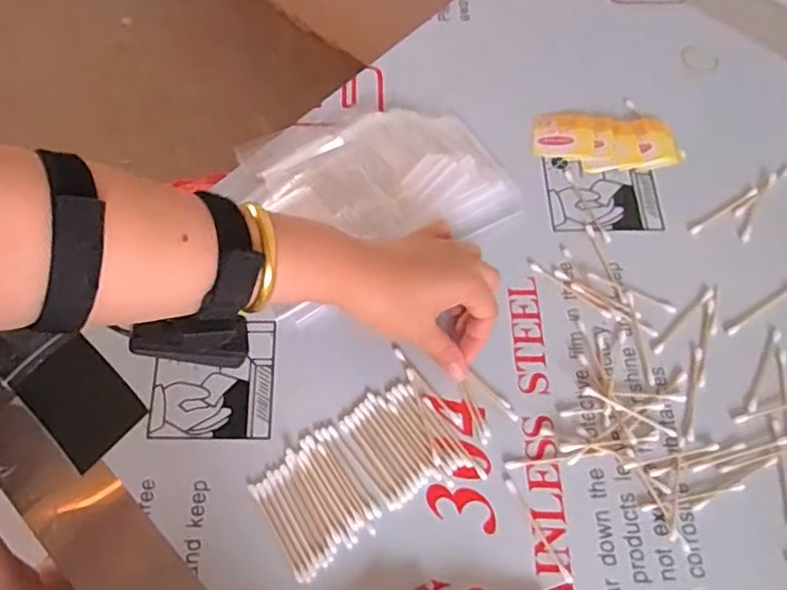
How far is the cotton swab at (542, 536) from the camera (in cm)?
42.0
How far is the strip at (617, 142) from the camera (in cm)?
54.4
